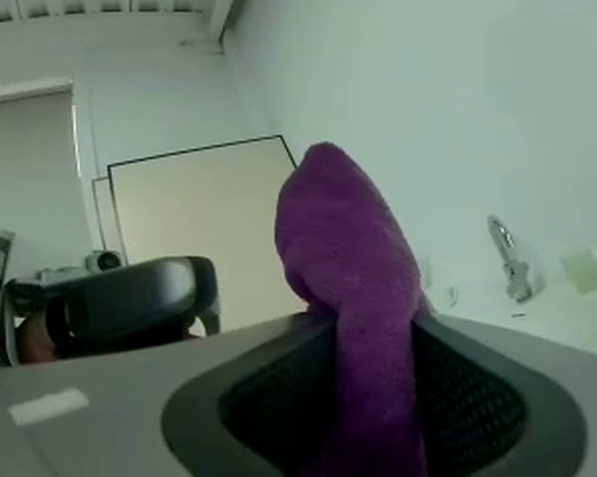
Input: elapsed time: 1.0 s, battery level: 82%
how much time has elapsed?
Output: 1.0 seconds have elapsed.
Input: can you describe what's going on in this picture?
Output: a gripper is holding a bunched-up, fuzzy purple fabric in a room with pale walls. there's a shiny metal faucet off to the right and a dark rounded device on the left. a large beige panel with a dark edge is behind them.
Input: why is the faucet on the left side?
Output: it's actually on the right side
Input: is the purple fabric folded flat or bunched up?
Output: bunched up
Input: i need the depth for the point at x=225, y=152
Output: Approximately 154.1 centimetres.
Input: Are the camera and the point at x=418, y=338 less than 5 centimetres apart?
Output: No.
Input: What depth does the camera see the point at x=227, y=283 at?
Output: Approximately 138.2 centimetres.
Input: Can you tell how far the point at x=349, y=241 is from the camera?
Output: Approximately 10.6 centimetres.
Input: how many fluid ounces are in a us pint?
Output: 16 fluid ounces
